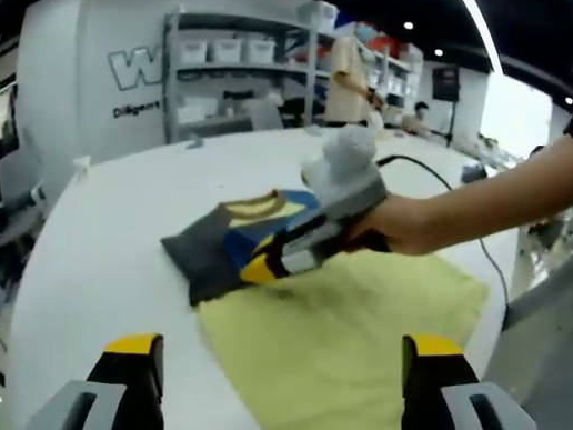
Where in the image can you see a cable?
(439, 177)

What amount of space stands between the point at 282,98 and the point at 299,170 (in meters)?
2.430

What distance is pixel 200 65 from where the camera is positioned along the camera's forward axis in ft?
5.535

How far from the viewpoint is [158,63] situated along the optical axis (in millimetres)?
1877

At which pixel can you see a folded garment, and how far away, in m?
(220,238), 0.351 m

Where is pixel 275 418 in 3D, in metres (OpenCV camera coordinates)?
(-0.008, 0.168, 0.144)

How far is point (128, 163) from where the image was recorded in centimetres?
72.1

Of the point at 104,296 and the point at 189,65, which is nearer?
the point at 104,296

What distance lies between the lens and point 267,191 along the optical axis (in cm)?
52.3

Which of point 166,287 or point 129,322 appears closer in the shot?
point 129,322

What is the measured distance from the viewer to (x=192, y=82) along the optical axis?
2.218m

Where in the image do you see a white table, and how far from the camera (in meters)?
[101, 257], 0.298 meters

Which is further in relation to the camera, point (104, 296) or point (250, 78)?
point (250, 78)

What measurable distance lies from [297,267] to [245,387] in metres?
0.129

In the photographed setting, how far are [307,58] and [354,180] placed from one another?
2965 mm

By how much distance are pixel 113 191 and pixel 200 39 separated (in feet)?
8.139

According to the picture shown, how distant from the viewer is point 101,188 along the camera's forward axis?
1.751ft

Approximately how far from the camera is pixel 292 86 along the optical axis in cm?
298.7

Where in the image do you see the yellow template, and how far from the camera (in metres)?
[344,335], 0.224 metres

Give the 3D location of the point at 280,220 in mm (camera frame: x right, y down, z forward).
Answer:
(-11, 9, 410)

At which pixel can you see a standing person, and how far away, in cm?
(351, 67), 136.1 cm

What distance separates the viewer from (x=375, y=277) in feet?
0.993
